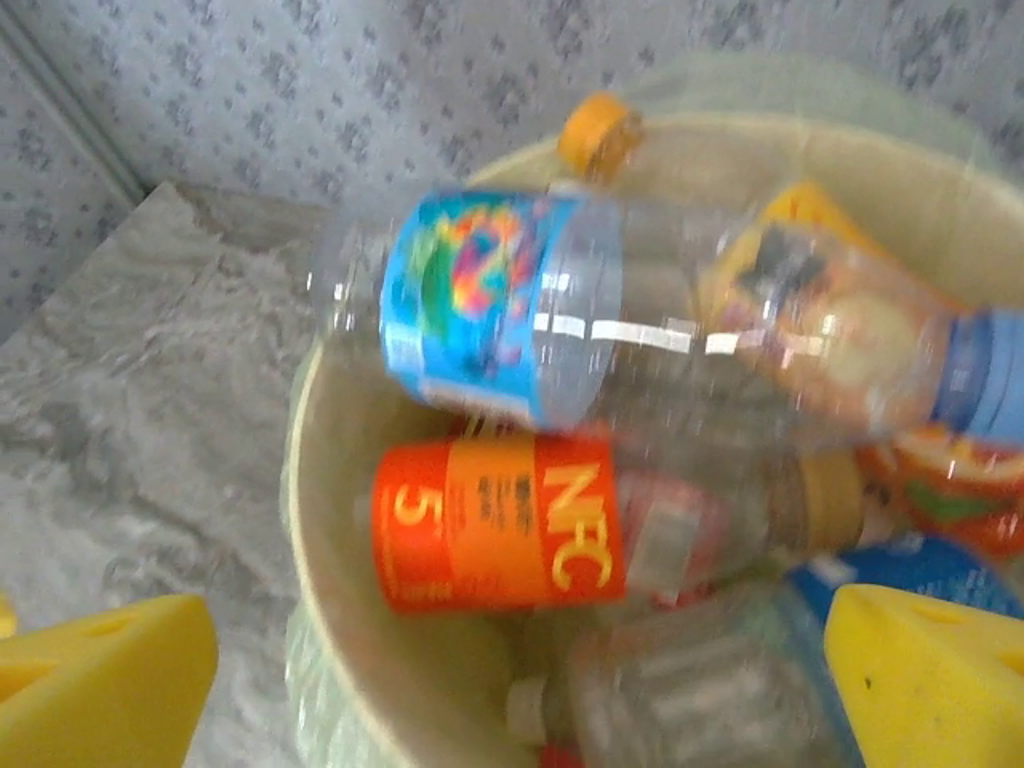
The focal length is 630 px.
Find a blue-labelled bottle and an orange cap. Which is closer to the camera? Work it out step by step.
Blue-labelled bottle: at (488, 312), depth: about 16.4 cm
Orange cap: at (602, 136), depth: about 22.5 cm
Comparison: 16.4 < 22.5
Closer to the camera: blue-labelled bottle
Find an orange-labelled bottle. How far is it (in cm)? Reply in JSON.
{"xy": [498, 520], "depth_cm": 18.7}
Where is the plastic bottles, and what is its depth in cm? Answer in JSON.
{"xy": [674, 640], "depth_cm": 18.8}
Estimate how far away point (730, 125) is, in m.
0.255
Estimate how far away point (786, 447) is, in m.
0.164
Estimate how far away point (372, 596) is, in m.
0.190
